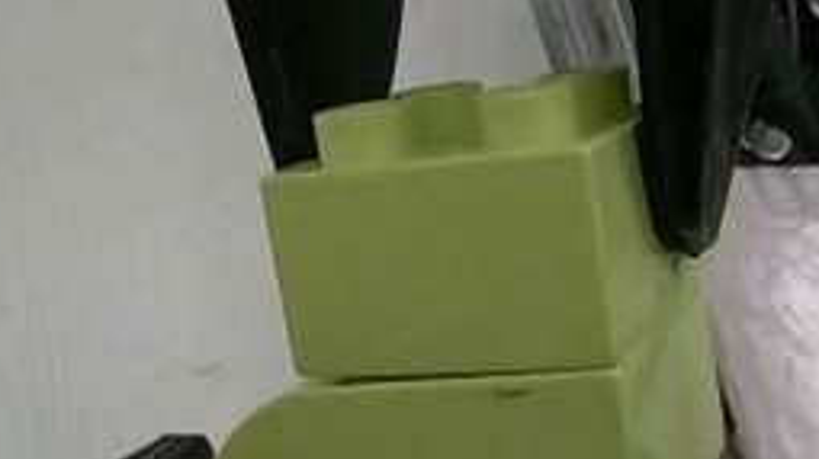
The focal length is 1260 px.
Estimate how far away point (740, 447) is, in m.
0.46
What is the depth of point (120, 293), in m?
0.38
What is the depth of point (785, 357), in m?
0.49
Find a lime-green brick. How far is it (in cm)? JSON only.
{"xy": [460, 232], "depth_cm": 10.9}
